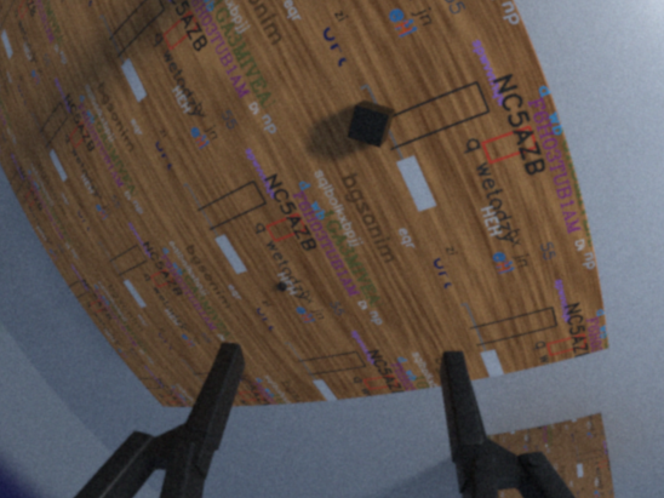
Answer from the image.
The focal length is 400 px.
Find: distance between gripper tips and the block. Approximately 11.3 in.
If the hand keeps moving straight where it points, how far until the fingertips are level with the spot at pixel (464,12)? Approximately 11.9 in.
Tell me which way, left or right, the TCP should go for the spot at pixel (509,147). Right.
